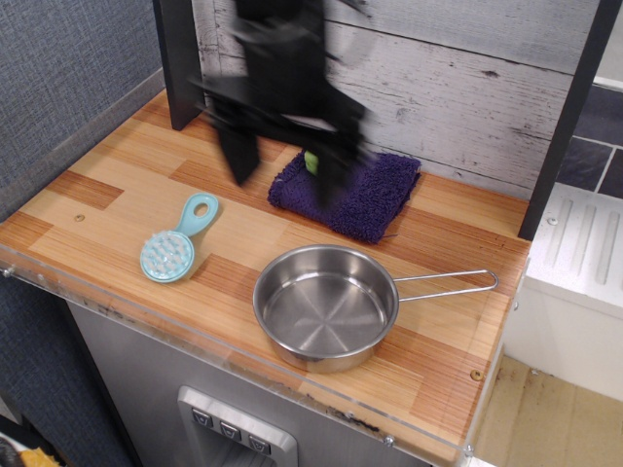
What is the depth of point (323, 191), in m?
0.336
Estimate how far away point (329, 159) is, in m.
0.314
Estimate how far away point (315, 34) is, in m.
0.307
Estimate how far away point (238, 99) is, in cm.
32.2
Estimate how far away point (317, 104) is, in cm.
31.2
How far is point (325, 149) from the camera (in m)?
0.312
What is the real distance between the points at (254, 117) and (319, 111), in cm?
4.9
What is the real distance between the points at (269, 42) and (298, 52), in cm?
2.4
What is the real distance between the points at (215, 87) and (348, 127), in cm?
7.9
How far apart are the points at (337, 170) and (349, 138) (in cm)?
1.9
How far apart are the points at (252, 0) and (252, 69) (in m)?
0.038
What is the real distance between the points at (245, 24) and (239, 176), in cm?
10.5
